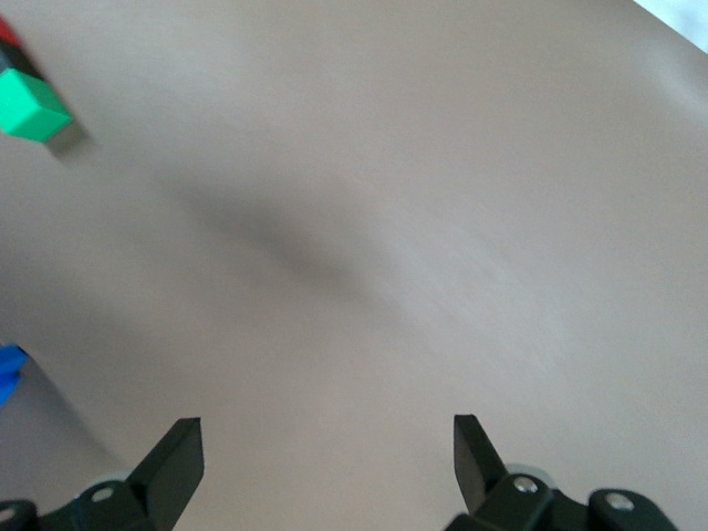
The hand-frame displacement from the fingertips to the green cube @ [33, 115] is 0.233m left, 0.156m up and 0.180m forward.
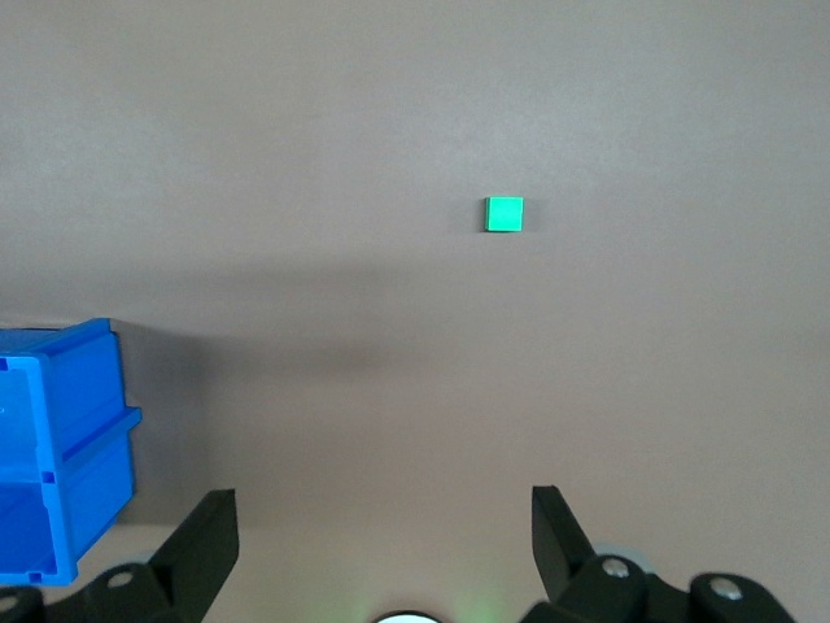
The hand-frame displacement from the fingertips to the green cube @ [506, 210] is 0.110m right, 0.126m up and 0.397m forward.
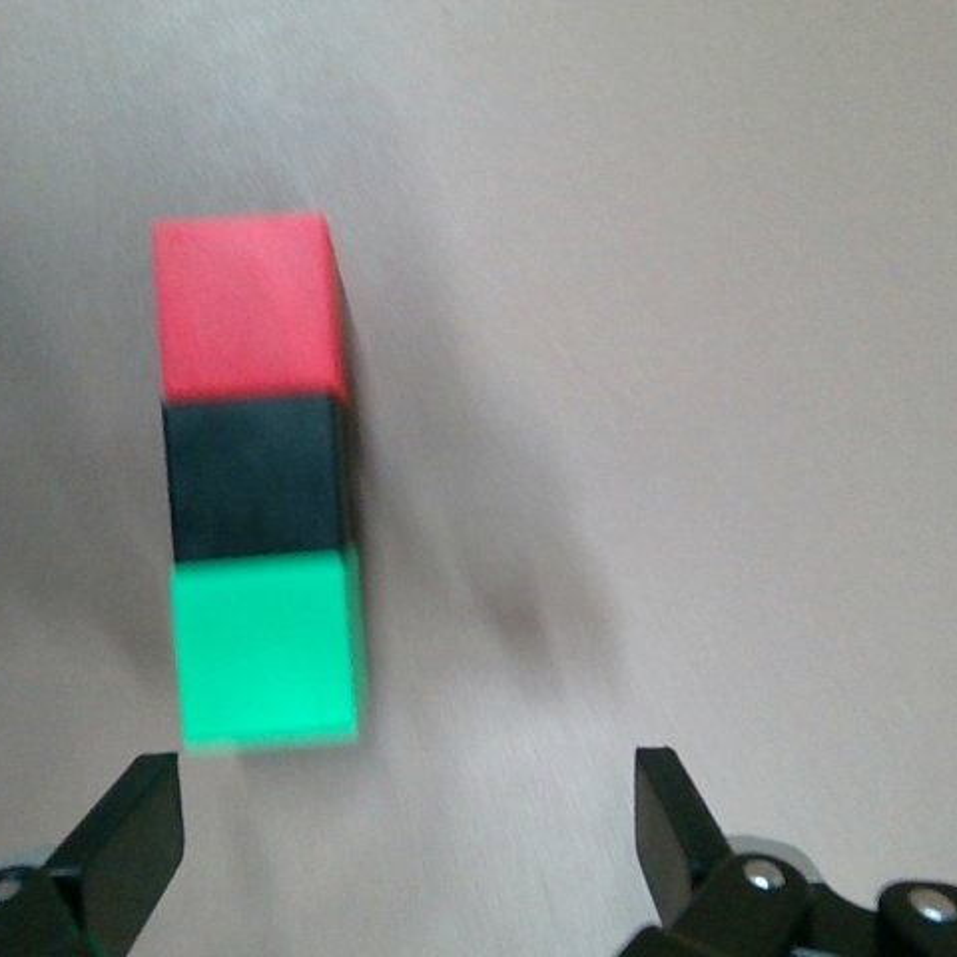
The hand-frame displacement from the fingertips to the green cube @ [270, 652] is 0.026m left, 0.028m up and 0.010m back.
